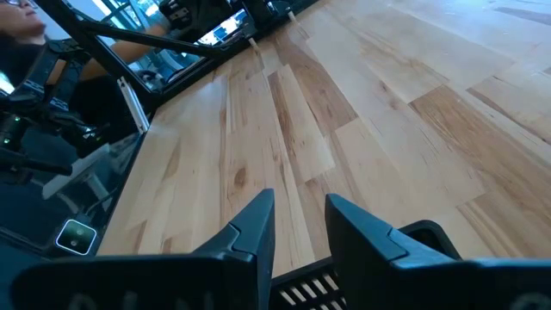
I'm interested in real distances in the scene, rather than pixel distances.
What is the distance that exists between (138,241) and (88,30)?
535 mm

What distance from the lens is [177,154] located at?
1.561 ft

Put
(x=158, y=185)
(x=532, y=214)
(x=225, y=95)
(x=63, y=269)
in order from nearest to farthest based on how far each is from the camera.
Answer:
(x=63, y=269), (x=532, y=214), (x=158, y=185), (x=225, y=95)

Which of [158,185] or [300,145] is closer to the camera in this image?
[300,145]

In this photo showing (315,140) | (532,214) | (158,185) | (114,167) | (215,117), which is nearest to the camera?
(532,214)

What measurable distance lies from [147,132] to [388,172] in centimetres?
57.9

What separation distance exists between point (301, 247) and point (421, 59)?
0.789ft

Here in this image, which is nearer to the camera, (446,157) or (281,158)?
(446,157)

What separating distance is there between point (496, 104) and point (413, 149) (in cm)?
7.2

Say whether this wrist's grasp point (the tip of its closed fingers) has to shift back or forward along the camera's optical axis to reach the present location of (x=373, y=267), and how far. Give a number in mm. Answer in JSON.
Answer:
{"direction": "back", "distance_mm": 43}

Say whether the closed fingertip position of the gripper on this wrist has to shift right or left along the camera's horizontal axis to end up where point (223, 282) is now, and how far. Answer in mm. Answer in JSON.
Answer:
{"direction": "left", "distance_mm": 18}

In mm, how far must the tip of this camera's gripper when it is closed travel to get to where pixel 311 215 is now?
141

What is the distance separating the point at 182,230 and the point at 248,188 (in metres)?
0.096

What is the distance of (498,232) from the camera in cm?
16.5

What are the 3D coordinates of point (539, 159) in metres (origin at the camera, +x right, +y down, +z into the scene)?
(0.167, 0.003, 0.179)

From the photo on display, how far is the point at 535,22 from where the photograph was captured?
256mm

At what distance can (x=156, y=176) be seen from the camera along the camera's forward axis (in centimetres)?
46.3

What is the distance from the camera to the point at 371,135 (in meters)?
0.270

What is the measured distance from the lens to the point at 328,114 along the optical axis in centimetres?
32.8

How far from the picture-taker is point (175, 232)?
33.3cm

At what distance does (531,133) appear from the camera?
192 mm

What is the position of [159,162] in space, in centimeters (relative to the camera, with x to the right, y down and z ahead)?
(-21.5, 1.3, 49.3)

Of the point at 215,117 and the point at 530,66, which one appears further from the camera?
the point at 215,117

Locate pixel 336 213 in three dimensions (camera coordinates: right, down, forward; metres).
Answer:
(0.018, 0.019, 0.091)

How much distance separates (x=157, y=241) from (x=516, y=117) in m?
0.377

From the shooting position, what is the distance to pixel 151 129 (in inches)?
25.20

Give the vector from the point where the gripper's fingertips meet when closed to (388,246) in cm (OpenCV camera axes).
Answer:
(1.5, 0.3, -4.4)
